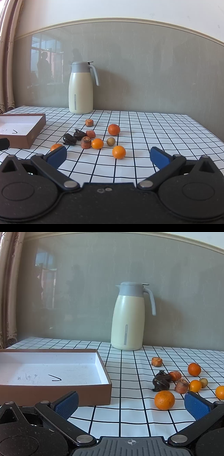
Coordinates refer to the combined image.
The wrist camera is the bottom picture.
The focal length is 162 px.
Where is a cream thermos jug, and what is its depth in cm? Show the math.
Pixel: (129, 317)
Edge pixels: (130, 350), (137, 283)
Span in the image = sqrt((137 - 130)^2 + (350 - 283)^2) = 67 px
True span: about 27.2 cm
Distance = focal length * true span / span in the image = 162 * 27.2 / 67 = 65.8 cm
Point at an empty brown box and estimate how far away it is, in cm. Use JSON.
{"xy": [35, 372], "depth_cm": 37.4}
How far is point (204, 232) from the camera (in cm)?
62.6
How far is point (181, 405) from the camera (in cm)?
31.9
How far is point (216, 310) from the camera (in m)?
0.75
